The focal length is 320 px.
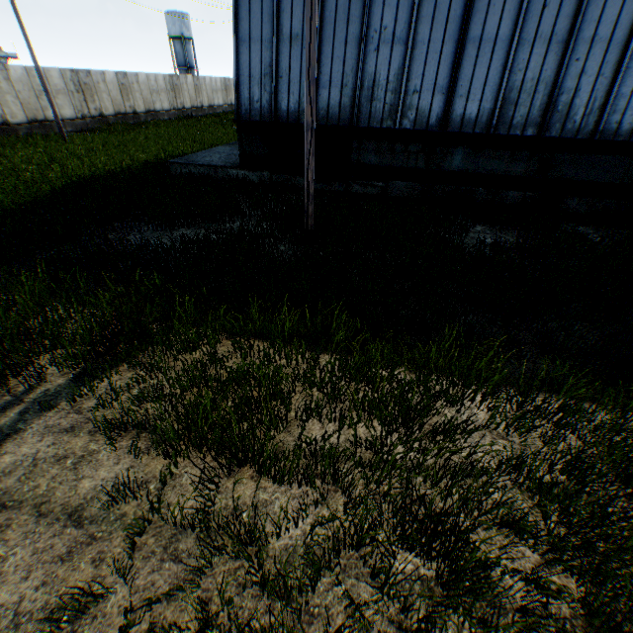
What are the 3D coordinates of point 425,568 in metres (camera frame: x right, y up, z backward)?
(0.93, -2.15, -2.70)

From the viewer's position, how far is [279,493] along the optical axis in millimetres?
3166

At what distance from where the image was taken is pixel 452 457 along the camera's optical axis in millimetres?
3520

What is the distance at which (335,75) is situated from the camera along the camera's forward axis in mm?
10359

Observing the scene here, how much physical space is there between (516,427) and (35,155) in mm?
19376

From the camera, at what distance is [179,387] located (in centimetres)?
393

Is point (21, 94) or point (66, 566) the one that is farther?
point (21, 94)

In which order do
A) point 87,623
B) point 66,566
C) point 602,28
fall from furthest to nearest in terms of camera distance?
point 602,28, point 66,566, point 87,623

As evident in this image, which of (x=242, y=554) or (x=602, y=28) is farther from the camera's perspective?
(x=602, y=28)

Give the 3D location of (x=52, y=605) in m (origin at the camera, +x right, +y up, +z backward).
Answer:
(-2.04, -2.24, -2.45)

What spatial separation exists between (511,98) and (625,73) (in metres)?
2.79

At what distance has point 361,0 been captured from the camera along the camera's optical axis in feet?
31.2

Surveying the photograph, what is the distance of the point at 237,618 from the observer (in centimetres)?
218

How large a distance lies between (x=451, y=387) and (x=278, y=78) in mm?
11552

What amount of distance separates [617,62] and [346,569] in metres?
13.6

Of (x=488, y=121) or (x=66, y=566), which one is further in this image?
(x=488, y=121)

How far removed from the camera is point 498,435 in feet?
12.3

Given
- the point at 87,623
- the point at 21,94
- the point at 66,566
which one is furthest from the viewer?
the point at 21,94

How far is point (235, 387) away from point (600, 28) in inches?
517

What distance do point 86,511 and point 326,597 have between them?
2333mm

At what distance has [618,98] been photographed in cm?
898

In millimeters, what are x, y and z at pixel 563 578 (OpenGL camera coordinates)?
(2082, -2207, -2670)

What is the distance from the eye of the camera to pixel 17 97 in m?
19.2
